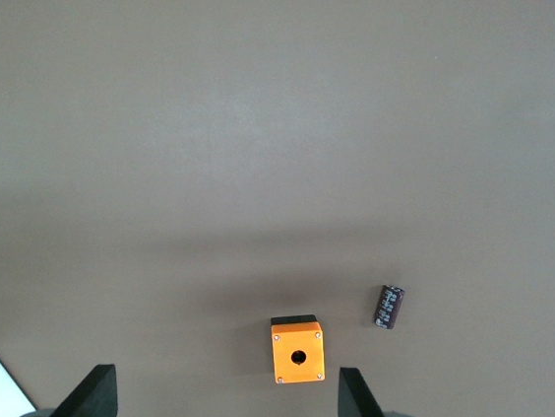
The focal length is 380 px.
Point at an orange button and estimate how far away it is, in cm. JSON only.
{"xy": [296, 342], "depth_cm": 54.5}
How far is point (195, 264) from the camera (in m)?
0.589
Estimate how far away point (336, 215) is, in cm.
57.5
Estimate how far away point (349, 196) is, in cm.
57.0
